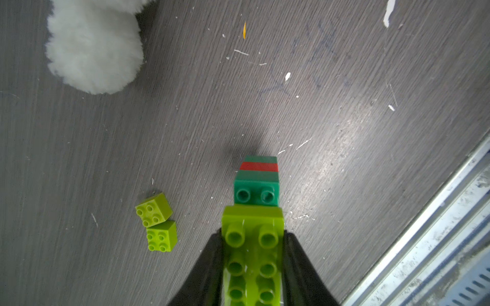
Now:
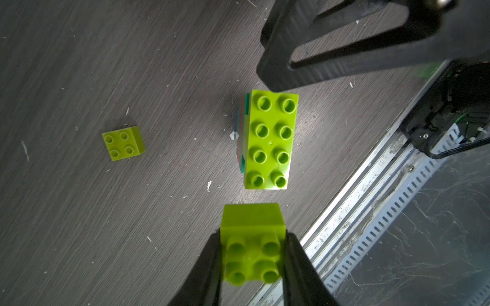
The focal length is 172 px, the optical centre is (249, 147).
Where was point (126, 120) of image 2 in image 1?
[153, 189]
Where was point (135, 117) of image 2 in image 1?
[159, 185]
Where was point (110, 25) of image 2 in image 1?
[127, 114]
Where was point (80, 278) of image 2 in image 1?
out of view
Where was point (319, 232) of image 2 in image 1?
[374, 289]
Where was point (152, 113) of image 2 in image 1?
[171, 179]
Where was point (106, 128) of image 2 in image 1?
[140, 198]
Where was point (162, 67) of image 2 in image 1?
[172, 139]
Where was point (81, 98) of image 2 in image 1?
[120, 176]
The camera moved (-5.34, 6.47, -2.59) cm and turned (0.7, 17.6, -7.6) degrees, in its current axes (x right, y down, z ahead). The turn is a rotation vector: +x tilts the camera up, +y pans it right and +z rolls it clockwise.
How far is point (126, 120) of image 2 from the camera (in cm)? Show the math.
Match in image 1: (153, 189)
Lens distortion: small
With the camera's turn undone = (153, 189) rotated by (-0.7, -17.6, 7.6) degrees = (59, 182)
Disparity in x = 59 - 126 = -67 px
Pixels from centre = 59 - 249 = -190 px
Depth = (focal length * move right - pixels from centre * move ahead) / disparity = (172 * (-5.34) - (-190) * (-2.59)) / (-67) = (-918.48 - 492.1) / (-67) = -1410.58 / (-67) = 21.1 cm
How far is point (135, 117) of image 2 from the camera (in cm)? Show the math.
Match in image 1: (159, 185)
Lens distortion: small
With the camera's turn undone = (159, 185) rotated by (-0.7, -17.6, 7.6) degrees = (69, 178)
Disparity in x = 69 - 135 = -66 px
Pixels from centre = 69 - 249 = -180 px
Depth = (focal length * move right - pixels from centre * move ahead) / disparity = (172 * (-5.34) - (-180) * (-2.59)) / (-66) = (-918.48 - 466.2) / (-66) = -1384.68 / (-66) = 21.0 cm
